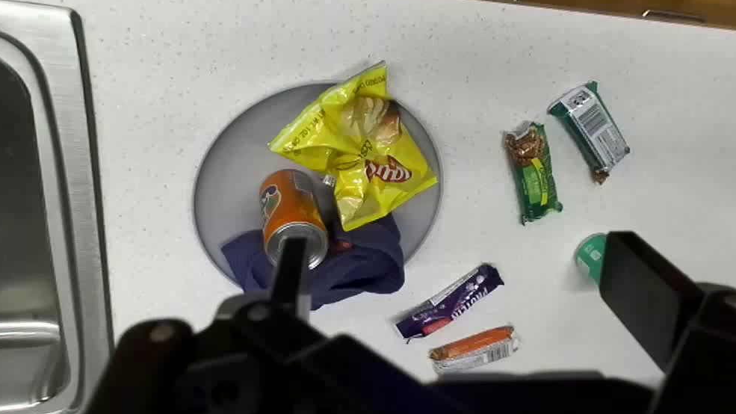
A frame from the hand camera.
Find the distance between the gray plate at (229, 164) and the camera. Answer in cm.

Somewhere near 53.4 cm.

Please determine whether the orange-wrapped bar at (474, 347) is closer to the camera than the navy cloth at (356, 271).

Nope

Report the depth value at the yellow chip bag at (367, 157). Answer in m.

Approximately 0.513 m.

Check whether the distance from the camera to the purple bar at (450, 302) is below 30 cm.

Nope

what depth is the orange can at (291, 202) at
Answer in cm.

It's about 49.5 cm away.

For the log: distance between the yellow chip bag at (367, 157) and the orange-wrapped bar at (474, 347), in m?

Roughly 0.378 m in a straight line.

